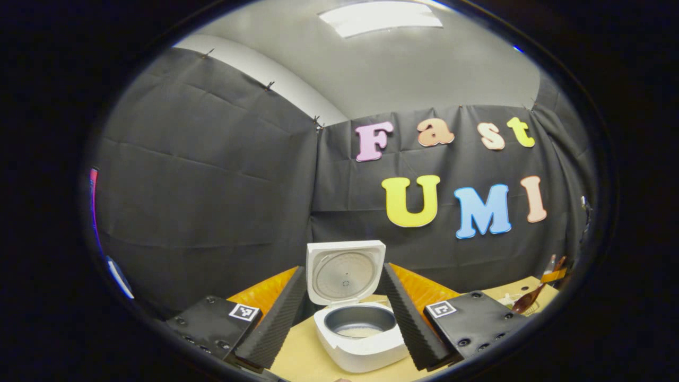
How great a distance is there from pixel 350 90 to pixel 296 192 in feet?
8.16

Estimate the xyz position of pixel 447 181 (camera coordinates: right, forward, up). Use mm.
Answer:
(645, 861, 76)

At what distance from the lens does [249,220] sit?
82.3cm

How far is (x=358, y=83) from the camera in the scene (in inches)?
88.18

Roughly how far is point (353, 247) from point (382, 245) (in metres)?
0.10

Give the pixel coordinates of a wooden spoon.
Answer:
[527, 300]

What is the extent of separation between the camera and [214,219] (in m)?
0.64

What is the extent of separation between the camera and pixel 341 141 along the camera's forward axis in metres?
1.37

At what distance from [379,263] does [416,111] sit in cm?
126.6

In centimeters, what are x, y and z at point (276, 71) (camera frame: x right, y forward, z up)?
(-87.4, 161.7, 188.2)

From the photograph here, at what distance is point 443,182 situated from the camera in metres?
0.88

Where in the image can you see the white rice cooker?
(360,340)

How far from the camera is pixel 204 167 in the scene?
611mm

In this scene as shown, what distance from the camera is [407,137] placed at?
108.4 centimetres

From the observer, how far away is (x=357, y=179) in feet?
3.87

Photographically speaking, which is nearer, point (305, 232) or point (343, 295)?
point (343, 295)

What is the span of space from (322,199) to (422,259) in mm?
838

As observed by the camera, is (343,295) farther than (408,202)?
No

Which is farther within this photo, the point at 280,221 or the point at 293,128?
the point at 293,128
